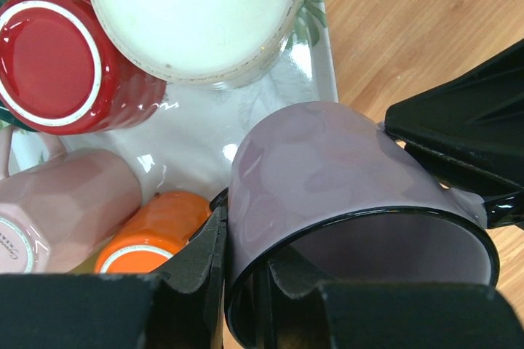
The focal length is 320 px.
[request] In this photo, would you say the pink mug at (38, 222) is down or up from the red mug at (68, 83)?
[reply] down
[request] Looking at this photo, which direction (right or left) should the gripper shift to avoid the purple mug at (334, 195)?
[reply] left
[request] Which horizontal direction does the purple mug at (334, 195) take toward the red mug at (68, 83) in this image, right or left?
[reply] left
